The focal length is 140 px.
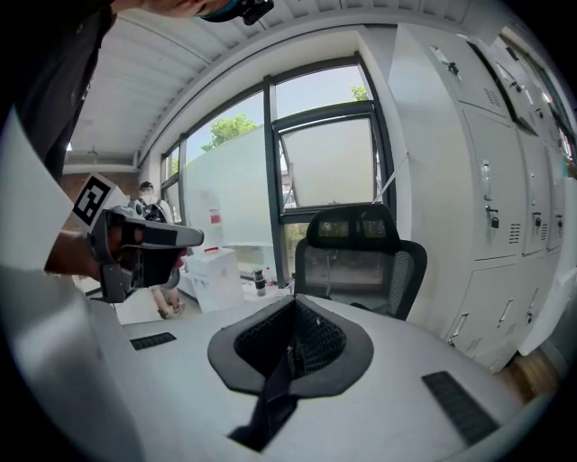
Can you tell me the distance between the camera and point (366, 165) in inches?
40.12

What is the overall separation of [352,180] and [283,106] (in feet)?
3.15

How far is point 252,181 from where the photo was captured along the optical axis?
4.074 feet

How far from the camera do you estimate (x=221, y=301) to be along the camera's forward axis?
87.7 cm

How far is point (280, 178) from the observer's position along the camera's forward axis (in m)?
1.12

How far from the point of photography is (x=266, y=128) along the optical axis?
1.04 metres

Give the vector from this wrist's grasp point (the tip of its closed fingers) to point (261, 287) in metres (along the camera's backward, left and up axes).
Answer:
(-1.035, 0.276, -0.455)

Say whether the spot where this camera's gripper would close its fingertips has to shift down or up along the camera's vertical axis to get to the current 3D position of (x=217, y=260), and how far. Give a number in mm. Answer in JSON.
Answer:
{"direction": "down", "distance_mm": 157}

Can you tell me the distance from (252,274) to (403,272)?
1.38 metres

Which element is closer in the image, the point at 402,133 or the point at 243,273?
the point at 402,133

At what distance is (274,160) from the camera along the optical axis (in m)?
1.08

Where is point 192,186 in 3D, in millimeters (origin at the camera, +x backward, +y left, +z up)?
(-1667, 1455, 638)

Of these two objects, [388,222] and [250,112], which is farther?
[250,112]

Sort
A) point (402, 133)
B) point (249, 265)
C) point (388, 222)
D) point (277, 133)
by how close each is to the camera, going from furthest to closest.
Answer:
point (249, 265), point (277, 133), point (402, 133), point (388, 222)

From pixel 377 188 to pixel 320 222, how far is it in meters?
0.87

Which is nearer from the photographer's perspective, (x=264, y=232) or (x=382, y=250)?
(x=382, y=250)

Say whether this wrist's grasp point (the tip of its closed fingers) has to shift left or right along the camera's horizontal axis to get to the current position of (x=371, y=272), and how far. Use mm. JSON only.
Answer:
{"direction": "right", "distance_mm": 286}

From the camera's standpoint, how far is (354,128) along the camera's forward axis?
3.005ft

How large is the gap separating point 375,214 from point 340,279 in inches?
10.76

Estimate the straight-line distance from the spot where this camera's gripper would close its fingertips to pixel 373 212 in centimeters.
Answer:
44.6

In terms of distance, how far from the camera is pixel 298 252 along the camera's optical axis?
63.7cm

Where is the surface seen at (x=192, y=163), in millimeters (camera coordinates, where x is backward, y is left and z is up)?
(-1625, 1478, 980)

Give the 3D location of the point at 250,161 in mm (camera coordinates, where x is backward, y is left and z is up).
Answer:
(-1223, 419, 680)

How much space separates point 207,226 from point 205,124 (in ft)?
5.60

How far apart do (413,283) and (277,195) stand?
104.2cm

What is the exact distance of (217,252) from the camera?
3.042 ft

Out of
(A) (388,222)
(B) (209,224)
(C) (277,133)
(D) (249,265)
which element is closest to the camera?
(A) (388,222)
